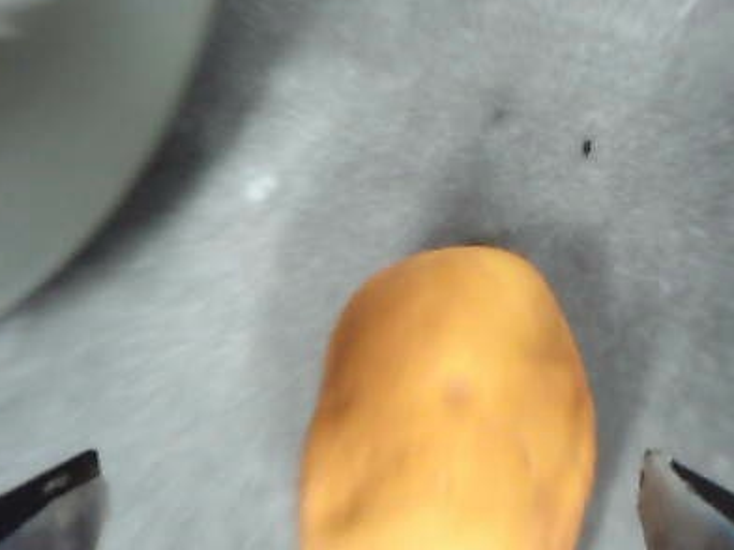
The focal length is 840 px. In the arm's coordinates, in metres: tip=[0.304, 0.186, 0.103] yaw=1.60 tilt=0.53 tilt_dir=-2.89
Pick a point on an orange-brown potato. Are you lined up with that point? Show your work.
Orange-brown potato: at (454, 434)
Going straight down, the gripper lands at: (383, 469)
Error right in the image ~ 0.013 m
Error up in the image ~ 0.007 m
Image right, in the arm's axes = (cos(yaw), sin(yaw)) = (cos(1.60), sin(1.60)) = (-0.029, 1.000)
Image up, in the arm's axes = (-sin(yaw), cos(yaw)) = (-1.000, -0.029)
Move = error right * image right + error up * image up = 0.013 * (-0.029, 1.000) + 0.007 * (-1.000, -0.029) = (-0.007, 0.013) m
New position = tip + move = (0.304, 0.186) + (-0.007, 0.013) = (0.297, 0.199) m
Distance to move = sqrt((-0.007)**2 + 0.013**2) = 0.015 m
Lined up (within 0.02 m)? 0.015 < 0.02, so yes
